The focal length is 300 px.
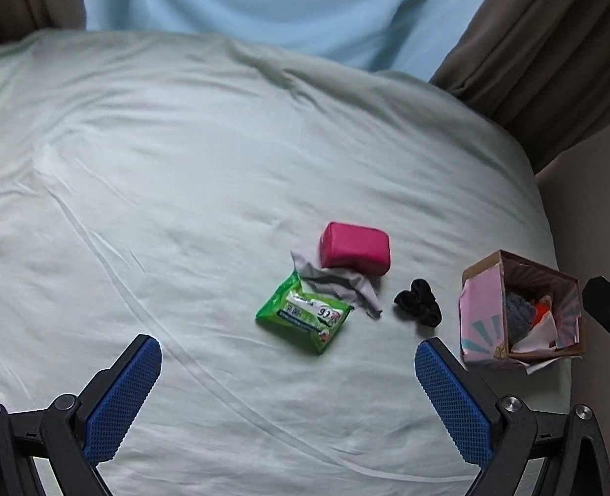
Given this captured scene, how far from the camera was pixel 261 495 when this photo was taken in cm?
26.4

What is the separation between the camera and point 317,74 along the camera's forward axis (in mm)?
544

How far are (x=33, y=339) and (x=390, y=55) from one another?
110.5cm

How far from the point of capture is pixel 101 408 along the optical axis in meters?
0.060

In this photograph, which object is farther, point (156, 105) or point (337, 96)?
point (337, 96)

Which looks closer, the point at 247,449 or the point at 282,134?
the point at 247,449

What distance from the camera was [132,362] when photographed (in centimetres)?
8.2

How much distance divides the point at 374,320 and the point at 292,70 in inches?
19.43

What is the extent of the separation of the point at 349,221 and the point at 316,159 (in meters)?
0.120

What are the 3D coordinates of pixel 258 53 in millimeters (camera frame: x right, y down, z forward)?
(-92, -416, 537)

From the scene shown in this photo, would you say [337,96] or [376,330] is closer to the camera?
[376,330]

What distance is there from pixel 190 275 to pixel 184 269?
0.012 meters

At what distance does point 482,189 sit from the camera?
594mm

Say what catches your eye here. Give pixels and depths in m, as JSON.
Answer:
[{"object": "black scrunchie", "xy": [419, 302], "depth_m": 0.410}, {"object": "cardboard box", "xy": [482, 316], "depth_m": 0.398}, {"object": "pale green bed sheet", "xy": [142, 188], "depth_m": 0.377}, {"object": "pink pouch", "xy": [355, 248], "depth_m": 0.391}, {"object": "green wipes pack", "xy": [303, 313], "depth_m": 0.344}, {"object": "grey cloth", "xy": [339, 282], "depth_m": 0.408}]

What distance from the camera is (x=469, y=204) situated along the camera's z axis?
558mm

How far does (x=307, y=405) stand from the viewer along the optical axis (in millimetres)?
329

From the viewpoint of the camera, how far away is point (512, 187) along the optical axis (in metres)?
0.643

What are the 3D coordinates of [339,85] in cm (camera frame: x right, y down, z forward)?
(7.5, -33.5, 55.2)
